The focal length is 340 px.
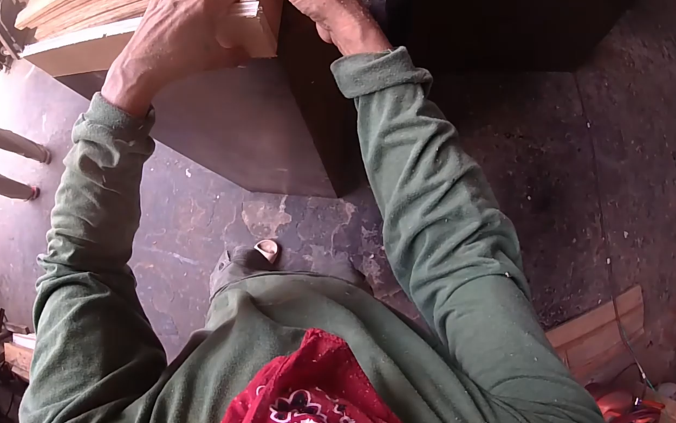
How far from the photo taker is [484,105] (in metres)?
1.50

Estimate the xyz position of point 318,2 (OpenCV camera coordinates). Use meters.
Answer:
(-0.011, -0.178, 0.247)

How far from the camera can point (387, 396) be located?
0.670ft

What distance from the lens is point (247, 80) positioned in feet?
1.26

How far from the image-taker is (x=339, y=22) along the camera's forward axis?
25.6cm

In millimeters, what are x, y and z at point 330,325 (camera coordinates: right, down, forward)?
(-4, 114, 322)

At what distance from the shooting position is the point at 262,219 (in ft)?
4.65

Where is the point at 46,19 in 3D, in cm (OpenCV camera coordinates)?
(-217.0, -138.8, 146.4)

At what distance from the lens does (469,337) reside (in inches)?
9.44

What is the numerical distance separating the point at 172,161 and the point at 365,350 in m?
1.51

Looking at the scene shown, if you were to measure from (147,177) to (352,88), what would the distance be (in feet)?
5.00

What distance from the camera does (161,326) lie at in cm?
141.8

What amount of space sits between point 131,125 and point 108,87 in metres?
0.04

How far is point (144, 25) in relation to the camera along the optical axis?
226 millimetres

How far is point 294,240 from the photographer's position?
1410 mm
